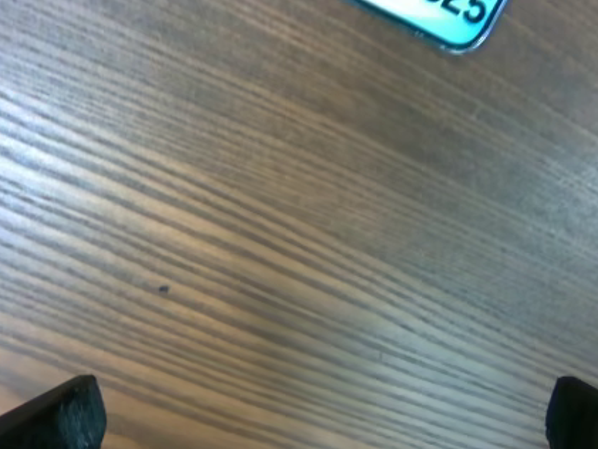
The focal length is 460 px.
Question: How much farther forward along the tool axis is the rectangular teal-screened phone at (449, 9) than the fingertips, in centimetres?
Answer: 6.5 centimetres

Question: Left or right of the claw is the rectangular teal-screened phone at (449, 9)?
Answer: Right

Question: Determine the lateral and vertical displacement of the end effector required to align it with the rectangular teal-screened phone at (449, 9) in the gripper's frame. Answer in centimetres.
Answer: Right 3.2 centimetres / up 7.3 centimetres

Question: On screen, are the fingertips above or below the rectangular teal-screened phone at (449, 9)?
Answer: Below

